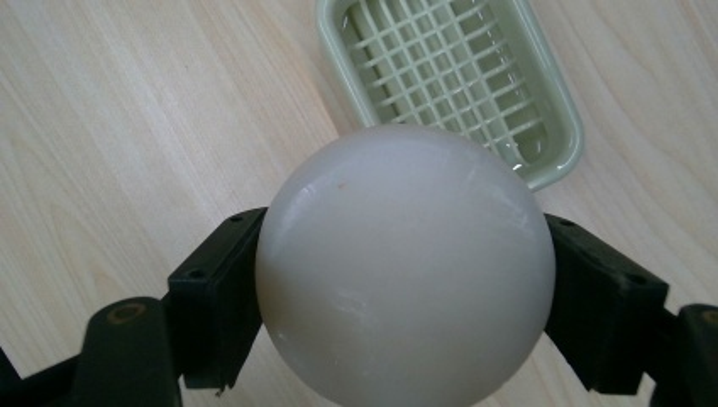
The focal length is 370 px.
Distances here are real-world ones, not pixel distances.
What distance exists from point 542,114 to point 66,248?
25.4 cm

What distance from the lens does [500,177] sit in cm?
7.4

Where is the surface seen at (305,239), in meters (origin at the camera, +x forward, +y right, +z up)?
(0.073, -0.010, -0.007)

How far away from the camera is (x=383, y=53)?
0.178 metres

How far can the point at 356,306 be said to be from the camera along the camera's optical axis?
2.91 inches

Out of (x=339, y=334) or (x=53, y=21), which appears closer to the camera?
(x=339, y=334)

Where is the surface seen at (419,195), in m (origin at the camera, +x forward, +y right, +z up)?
(0.071, 0.012, 0.001)

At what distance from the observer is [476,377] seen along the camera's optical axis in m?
0.076

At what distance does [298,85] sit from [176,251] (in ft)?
0.361

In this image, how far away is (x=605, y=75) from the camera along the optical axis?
18.6 centimetres

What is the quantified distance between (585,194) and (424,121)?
9.4 centimetres

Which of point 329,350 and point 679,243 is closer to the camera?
point 329,350

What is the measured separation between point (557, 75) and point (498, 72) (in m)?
0.027

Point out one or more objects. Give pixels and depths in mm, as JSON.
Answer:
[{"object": "white ball", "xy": [405, 268], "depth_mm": 72}]

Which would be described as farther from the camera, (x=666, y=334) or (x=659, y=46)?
(x=659, y=46)

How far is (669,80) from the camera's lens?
18.4 cm

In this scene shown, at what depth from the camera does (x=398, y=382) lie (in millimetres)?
76

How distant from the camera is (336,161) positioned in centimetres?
7.3
